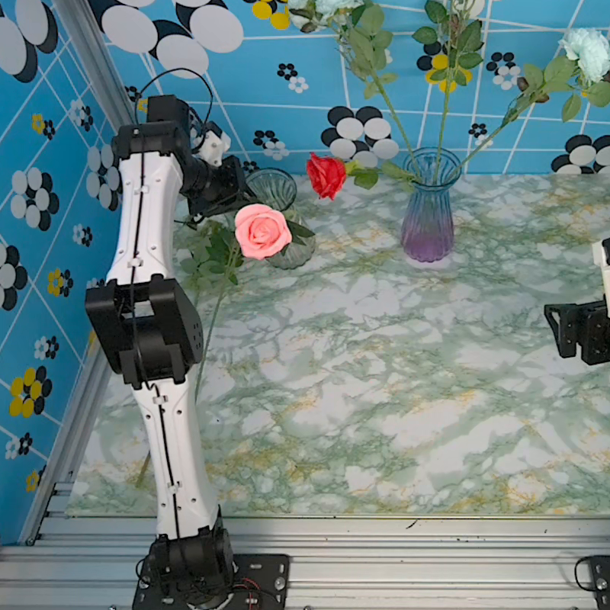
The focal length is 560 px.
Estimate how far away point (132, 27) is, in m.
0.983
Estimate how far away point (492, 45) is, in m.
1.011
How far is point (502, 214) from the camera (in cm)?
118.2
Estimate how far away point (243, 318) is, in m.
1.022
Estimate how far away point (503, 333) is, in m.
0.998
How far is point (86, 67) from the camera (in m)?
1.001
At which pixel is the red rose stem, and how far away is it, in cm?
(369, 177), 88.4 cm
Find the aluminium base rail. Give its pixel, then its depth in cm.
(412, 591), 75.5 cm
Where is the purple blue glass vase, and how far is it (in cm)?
(429, 221), 107.7 cm
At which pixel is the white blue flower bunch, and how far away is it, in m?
(589, 64), 0.752 m
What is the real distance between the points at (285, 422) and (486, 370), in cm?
34.5
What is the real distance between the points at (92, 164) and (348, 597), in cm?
84.1
